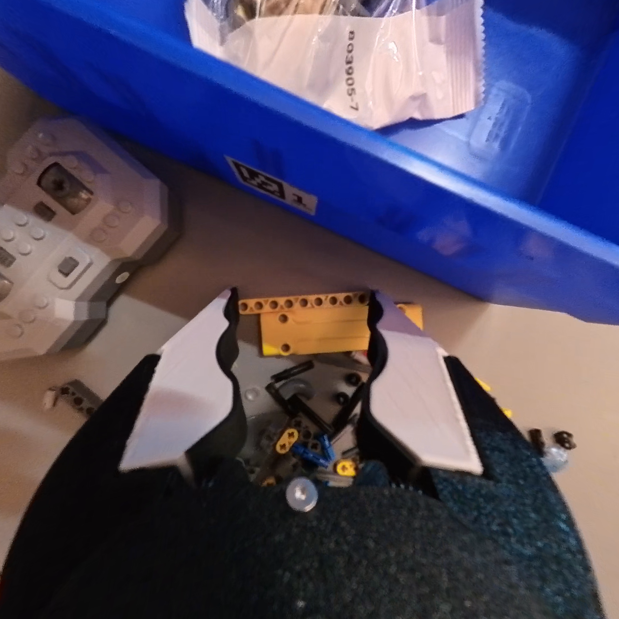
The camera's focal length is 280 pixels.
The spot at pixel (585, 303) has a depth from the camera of nine centimetres.
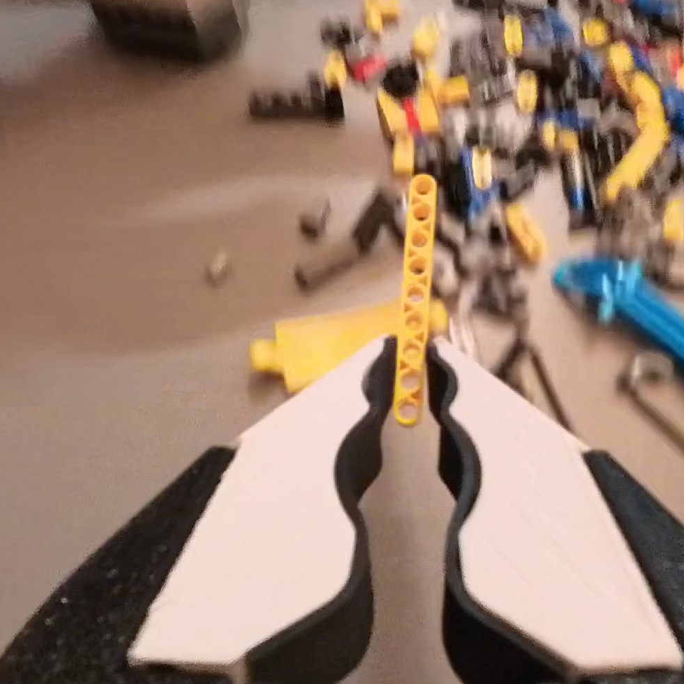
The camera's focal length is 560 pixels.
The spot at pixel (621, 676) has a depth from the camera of six centimetres.
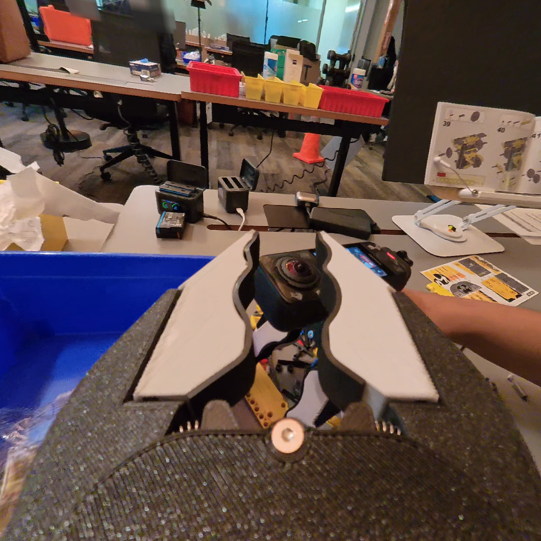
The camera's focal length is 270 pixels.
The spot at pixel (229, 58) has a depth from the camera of four hundred forty-four centimetres.
